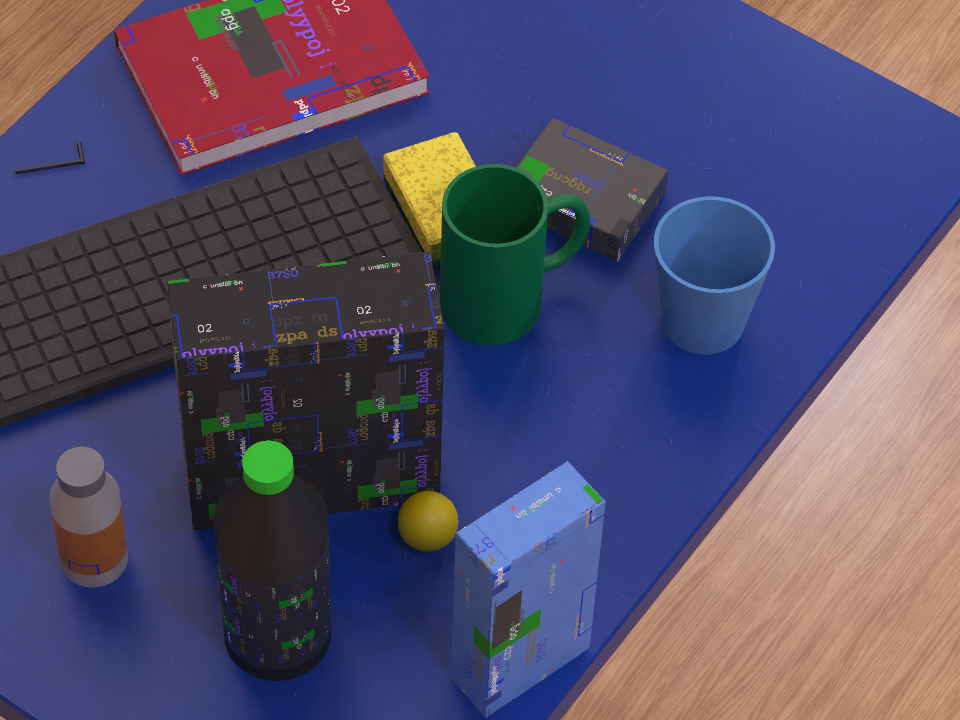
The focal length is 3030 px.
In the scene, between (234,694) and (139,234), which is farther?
(139,234)

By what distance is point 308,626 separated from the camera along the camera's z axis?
1898mm

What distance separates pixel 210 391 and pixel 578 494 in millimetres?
242

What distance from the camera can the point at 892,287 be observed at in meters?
2.137

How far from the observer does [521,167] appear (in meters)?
2.153

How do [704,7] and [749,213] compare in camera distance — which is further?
[704,7]

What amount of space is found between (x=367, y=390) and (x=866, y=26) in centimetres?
136.7

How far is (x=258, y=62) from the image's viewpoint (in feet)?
7.264

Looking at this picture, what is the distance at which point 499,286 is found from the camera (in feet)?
6.696

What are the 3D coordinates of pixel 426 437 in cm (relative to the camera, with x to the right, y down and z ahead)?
(-3.5, 5.0, 195.6)

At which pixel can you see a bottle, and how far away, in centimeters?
(88, 519), 191.2 centimeters

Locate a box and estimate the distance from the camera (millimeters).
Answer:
[596, 181], 2147 millimeters

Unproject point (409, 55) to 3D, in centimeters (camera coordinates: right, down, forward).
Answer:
(-5.2, -22.3, 222.2)

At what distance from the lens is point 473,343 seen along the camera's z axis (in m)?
2.096

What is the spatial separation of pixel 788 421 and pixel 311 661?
38.0 centimetres

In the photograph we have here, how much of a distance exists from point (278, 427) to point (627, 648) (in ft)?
2.780

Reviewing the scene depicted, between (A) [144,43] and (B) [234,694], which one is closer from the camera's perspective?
(B) [234,694]

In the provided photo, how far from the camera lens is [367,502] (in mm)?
2008

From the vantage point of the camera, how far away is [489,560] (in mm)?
1788
